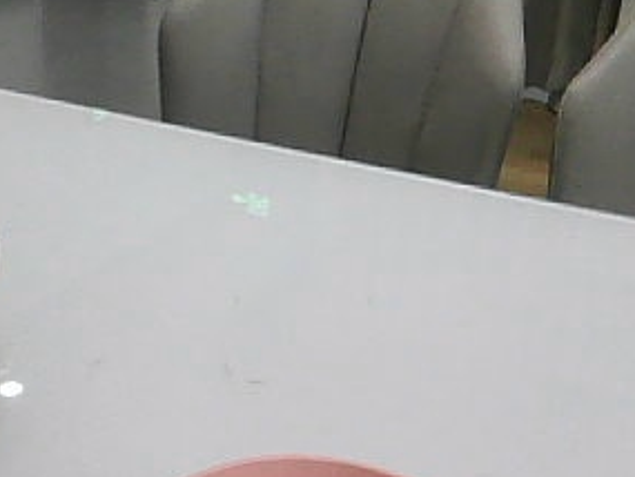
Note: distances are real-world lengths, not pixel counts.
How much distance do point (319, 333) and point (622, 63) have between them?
722 millimetres

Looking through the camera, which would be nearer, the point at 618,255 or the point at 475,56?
the point at 618,255

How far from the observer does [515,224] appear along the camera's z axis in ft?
2.85

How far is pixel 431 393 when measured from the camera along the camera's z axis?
2.024 feet

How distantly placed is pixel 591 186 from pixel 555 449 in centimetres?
73.3

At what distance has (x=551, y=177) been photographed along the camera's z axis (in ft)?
4.22

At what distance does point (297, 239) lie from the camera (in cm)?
80.8

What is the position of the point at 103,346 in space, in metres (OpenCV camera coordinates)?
(-0.124, 0.063, 0.635)

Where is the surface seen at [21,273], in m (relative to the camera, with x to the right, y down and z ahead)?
(-0.194, 0.023, 0.720)

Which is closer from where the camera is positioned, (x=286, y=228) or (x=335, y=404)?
(x=335, y=404)

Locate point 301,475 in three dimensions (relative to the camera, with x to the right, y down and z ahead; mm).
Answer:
(-6, 97, 444)

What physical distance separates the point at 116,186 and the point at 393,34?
66.0cm

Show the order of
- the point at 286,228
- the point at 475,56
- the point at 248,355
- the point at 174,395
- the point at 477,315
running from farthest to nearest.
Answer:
the point at 475,56 > the point at 286,228 > the point at 477,315 > the point at 248,355 > the point at 174,395

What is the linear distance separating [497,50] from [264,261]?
0.65 meters

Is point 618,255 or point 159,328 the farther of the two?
point 618,255

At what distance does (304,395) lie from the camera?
1.979ft

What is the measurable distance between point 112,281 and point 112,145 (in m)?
0.28

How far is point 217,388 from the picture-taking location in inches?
23.65

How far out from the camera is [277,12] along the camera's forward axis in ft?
4.84

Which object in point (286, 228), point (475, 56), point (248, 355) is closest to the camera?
point (248, 355)

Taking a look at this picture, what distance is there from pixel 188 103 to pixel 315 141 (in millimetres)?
178

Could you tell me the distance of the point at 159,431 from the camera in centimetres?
55.8

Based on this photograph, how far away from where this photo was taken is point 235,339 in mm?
657
